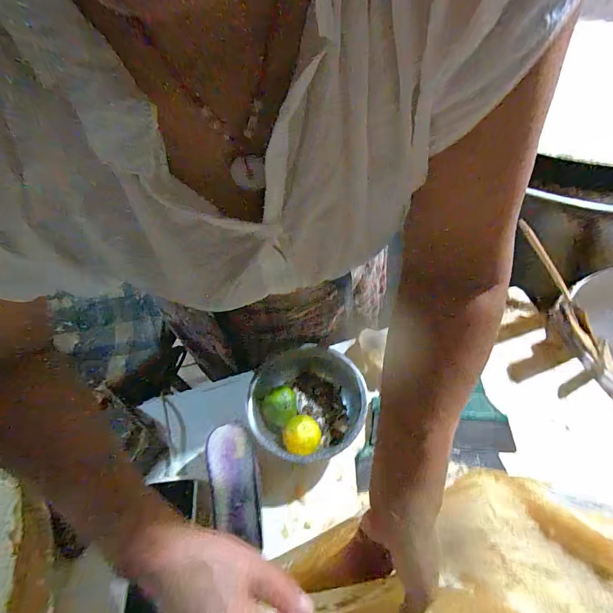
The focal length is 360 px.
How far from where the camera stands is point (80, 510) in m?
0.467

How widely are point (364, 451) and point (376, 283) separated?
26.4 centimetres

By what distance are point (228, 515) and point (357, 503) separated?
6.64 inches

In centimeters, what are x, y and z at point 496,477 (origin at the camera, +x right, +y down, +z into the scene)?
(23.3, 21.0, 43.8)

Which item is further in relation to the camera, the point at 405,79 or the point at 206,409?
the point at 206,409

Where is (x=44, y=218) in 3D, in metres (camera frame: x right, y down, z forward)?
(-0.149, -0.050, 0.202)

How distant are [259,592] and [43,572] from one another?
1.100 feet

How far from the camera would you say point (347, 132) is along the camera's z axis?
197 mm

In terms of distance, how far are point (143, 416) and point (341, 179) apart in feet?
1.596

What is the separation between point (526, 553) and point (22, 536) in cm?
58.5

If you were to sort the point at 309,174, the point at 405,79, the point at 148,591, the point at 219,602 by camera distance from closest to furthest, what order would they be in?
1. the point at 405,79
2. the point at 309,174
3. the point at 219,602
4. the point at 148,591

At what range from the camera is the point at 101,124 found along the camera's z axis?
161 millimetres

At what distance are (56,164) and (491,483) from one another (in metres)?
0.523

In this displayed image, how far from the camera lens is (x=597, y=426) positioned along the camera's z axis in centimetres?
51.0

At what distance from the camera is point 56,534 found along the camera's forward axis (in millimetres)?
443

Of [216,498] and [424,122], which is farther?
[216,498]

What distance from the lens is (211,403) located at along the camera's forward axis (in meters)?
0.569

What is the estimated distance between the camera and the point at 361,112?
7.44 inches

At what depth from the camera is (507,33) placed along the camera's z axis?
162 mm

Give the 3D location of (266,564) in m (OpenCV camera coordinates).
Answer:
(-0.030, 0.195, 0.270)

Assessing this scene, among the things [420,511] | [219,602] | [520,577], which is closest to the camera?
[219,602]

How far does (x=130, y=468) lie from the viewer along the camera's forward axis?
507 millimetres

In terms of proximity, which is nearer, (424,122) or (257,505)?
(424,122)
